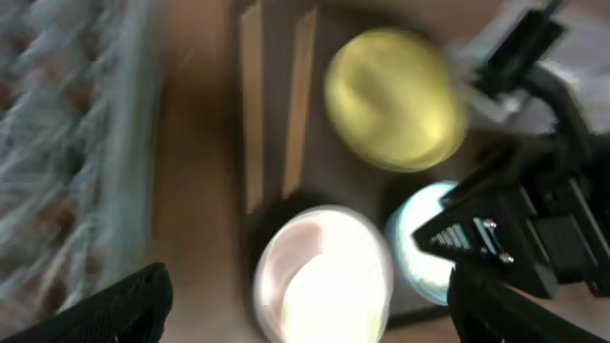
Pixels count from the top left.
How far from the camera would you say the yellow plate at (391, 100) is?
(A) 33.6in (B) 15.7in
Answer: B
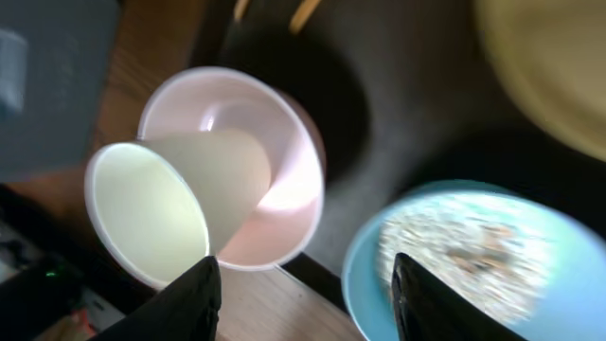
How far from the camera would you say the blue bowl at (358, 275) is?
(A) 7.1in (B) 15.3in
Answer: A
